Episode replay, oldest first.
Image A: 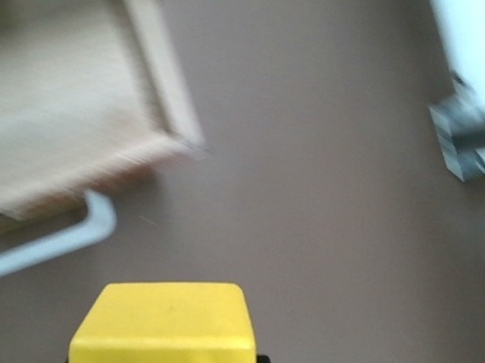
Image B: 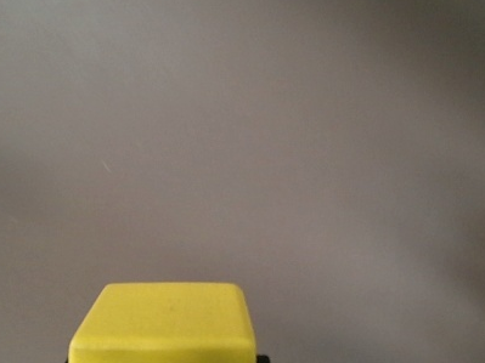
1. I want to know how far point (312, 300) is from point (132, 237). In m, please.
around 0.171 m
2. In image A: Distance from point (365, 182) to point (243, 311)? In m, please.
around 0.442 m
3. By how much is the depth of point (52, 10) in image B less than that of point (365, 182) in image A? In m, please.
0.177 m
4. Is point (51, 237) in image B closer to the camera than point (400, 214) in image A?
yes
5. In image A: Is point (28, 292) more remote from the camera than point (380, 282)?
no
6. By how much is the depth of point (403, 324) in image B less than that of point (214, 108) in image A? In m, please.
0.089 m
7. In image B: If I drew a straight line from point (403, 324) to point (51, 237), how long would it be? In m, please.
around 0.324 m
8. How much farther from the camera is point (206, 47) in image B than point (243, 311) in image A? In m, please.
0.253 m
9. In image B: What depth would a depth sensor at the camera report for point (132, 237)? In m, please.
around 0.404 m
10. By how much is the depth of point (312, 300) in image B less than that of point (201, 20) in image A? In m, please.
0.097 m
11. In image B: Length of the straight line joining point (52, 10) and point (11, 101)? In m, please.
around 0.083 m
